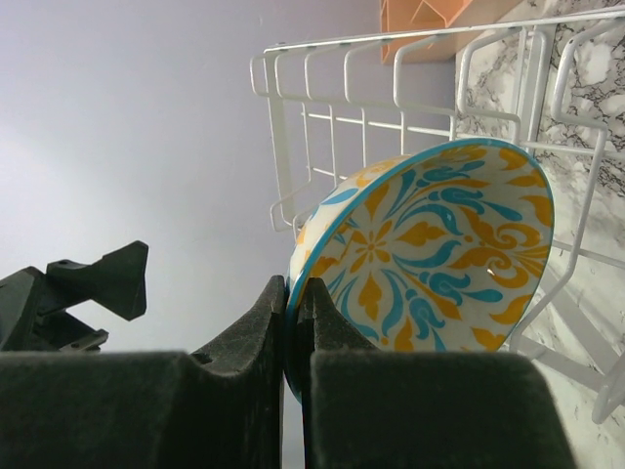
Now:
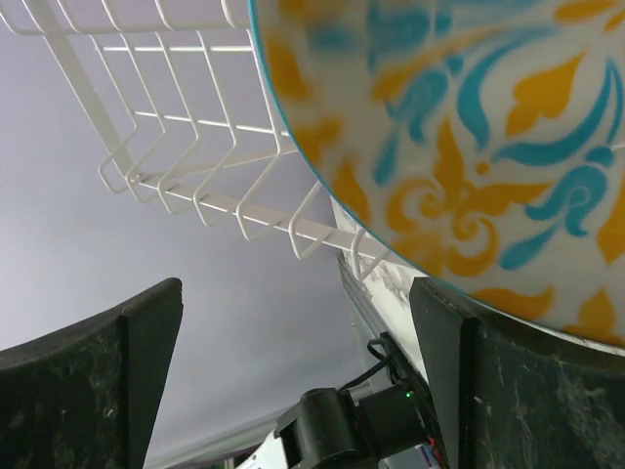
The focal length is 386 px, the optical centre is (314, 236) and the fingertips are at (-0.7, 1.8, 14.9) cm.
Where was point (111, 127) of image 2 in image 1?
[289, 178]
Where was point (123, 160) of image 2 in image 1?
[289, 207]
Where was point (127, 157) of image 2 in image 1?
[292, 205]
